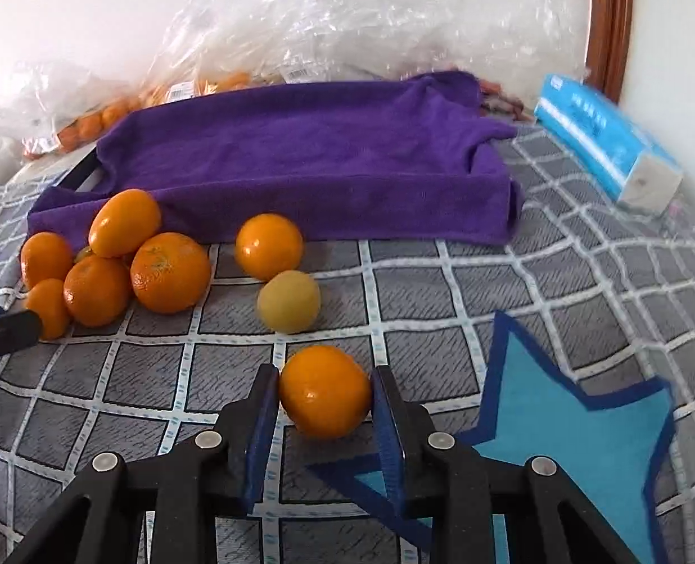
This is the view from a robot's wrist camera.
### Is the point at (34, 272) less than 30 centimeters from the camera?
yes

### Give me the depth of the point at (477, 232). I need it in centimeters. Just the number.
18.2

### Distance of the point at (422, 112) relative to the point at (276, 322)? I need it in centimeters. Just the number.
25.1

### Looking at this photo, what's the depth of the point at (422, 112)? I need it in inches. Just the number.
11.5

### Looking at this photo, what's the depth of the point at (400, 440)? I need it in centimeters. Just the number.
7.6

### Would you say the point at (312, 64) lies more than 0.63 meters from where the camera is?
no

